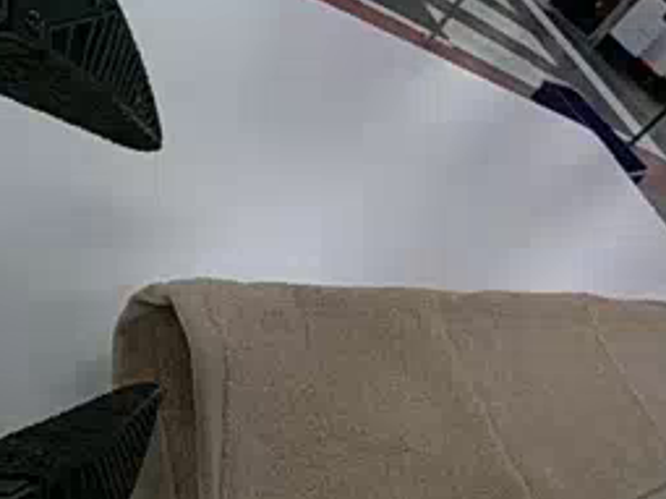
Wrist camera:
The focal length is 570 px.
Prompt: the surface at [594, 411] further from lens than the brown towel near [369, 414]
Return a boolean.
Response: True

Prompt: How far do you reckon the worktop near [343, 152] is from the surface at [163, 77] in centimeters? Reply in plain English.
Response: About 14.1cm apart.

Prompt: At what distance from the camera does the worktop near [343, 152] appear in centimeters? Reply in plain English.
Response: Maybe 44.6cm.

